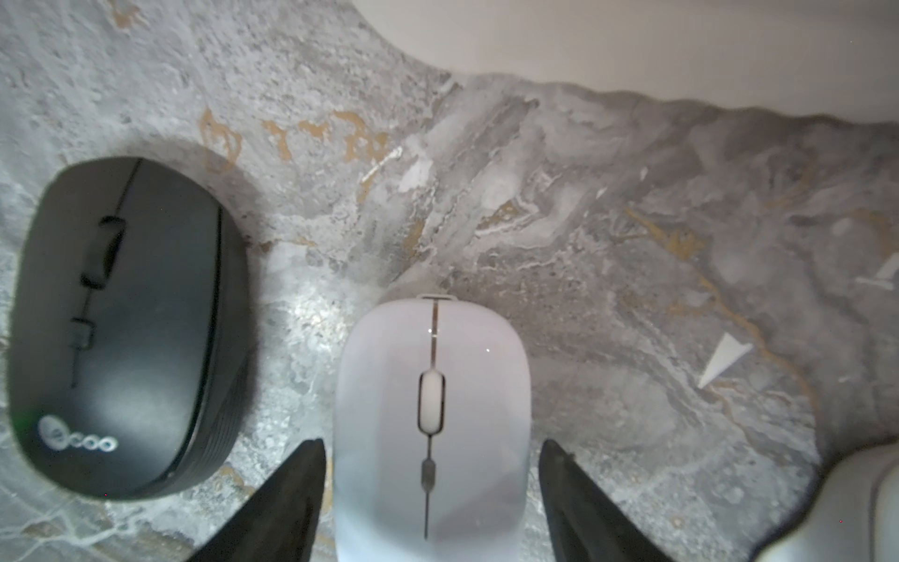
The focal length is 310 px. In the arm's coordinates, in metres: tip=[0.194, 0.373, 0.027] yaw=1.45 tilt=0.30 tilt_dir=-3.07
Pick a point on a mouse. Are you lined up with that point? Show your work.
Mouse: pixel (129, 321)
Going straight down, the gripper lands at: (433, 456)
Error right in the picture ≈ -0.076 m
Error up in the picture ≈ 0.042 m
Picture right, in the arm's axes = (cos(yaw), sin(yaw)) = (cos(1.45), sin(1.45)) = (0.121, 0.993)
Picture up, in the arm's axes = (-sin(yaw), cos(yaw)) = (-0.993, 0.121)
Move = error right × picture right + error up × picture up = -0.076 × (0.121, 0.993) + 0.042 × (-0.993, 0.121) = (-0.051, -0.070) m
Target = tip + move = (0.194, 0.373) + (-0.051, -0.070) = (0.143, 0.303) m
Distance to move = √((-0.051)² + (-0.070)²) = 0.087 m
Lined up (within 0.02 m)? 0.087 ≥ 0.02, so no
